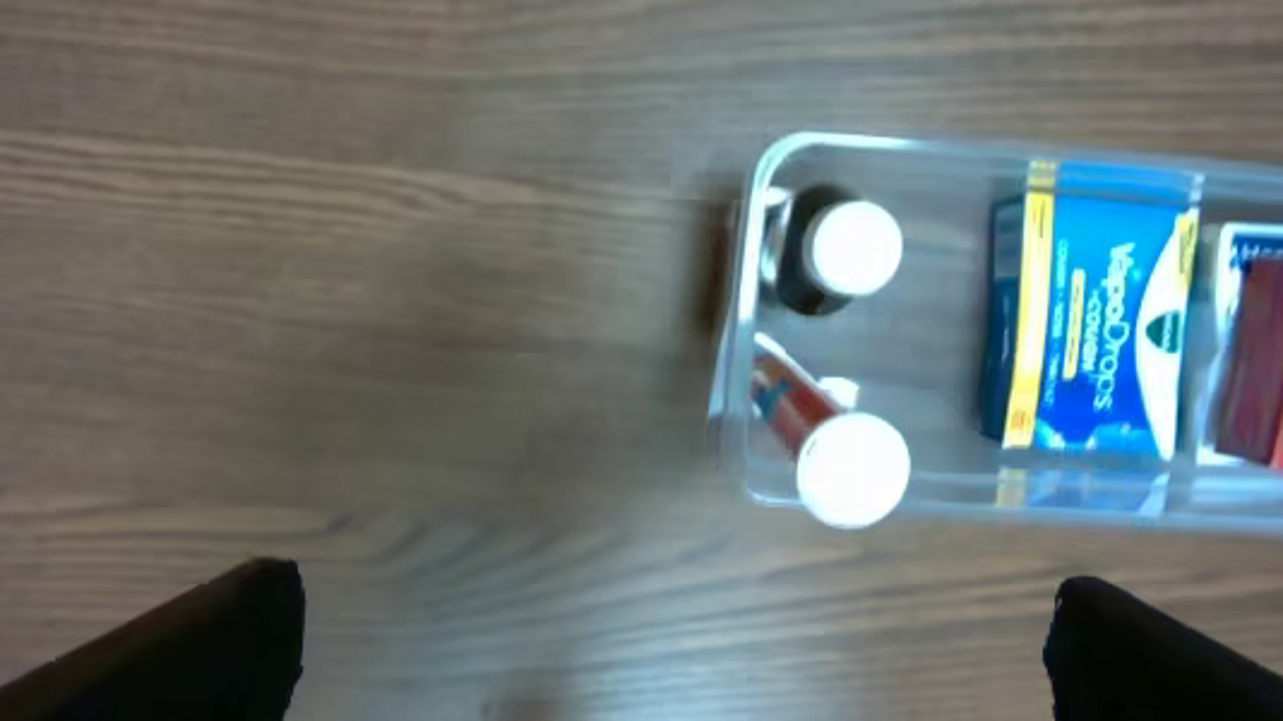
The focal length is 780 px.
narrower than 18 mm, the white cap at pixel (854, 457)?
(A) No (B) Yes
A
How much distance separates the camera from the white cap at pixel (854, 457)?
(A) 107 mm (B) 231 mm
B
